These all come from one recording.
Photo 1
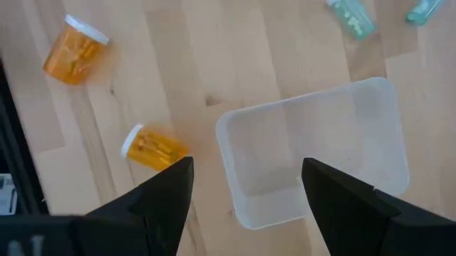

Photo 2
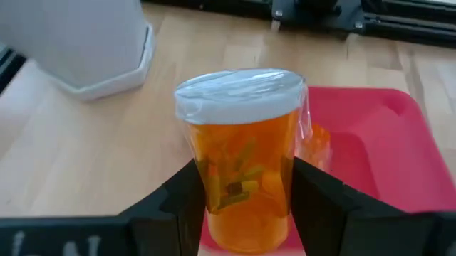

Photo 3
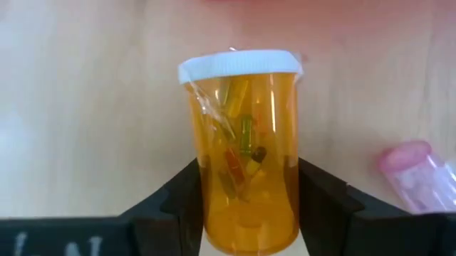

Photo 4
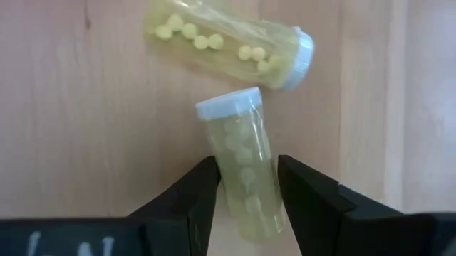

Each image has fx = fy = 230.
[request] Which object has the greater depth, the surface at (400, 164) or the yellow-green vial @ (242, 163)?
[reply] The surface at (400, 164).
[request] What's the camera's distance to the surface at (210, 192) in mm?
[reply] 80 mm.
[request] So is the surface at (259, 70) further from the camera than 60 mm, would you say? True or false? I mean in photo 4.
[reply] True.
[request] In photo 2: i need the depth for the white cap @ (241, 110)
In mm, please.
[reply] 70 mm.
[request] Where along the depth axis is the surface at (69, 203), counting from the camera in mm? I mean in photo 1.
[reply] 298 mm.
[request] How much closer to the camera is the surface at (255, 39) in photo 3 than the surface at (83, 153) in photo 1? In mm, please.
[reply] 183 mm.
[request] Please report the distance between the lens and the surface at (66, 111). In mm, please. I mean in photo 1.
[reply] 287 mm.
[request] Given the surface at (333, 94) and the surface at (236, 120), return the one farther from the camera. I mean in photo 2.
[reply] The surface at (333, 94).
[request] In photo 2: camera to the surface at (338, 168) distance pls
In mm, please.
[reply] 226 mm.
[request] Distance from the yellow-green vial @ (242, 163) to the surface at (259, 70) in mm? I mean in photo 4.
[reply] 39 mm.
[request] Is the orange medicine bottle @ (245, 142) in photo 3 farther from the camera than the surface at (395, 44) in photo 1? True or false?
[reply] False.
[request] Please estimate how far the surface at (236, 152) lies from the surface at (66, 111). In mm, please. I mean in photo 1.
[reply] 223 mm.
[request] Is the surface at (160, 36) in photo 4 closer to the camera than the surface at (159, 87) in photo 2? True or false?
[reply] True.
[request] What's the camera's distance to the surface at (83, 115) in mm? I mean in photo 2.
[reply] 245 mm.
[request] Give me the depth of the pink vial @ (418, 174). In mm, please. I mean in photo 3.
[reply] 105 mm.
